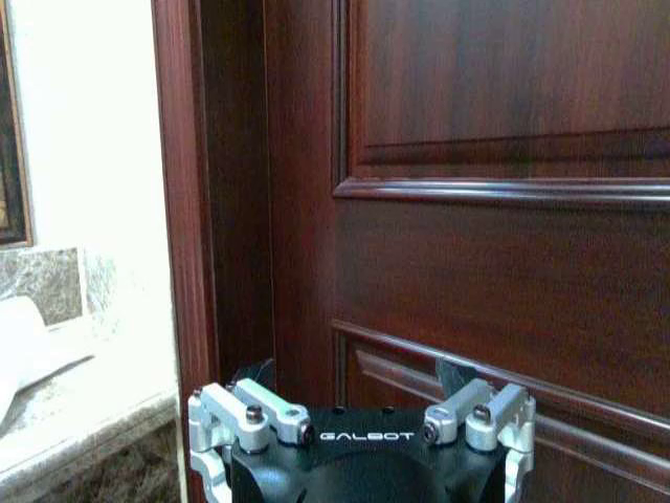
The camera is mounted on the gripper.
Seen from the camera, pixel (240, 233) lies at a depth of 46.7 cm.
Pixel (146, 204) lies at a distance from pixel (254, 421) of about 49.7 cm.
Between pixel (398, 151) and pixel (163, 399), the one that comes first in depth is pixel (398, 151).
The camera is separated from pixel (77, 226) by 70.2 cm.
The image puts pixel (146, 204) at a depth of 53.0 cm.
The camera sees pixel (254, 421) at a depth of 12.5 cm.
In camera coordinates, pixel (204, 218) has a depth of 43.3 cm.
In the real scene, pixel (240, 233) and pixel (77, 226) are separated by 46.7 cm, point to point.
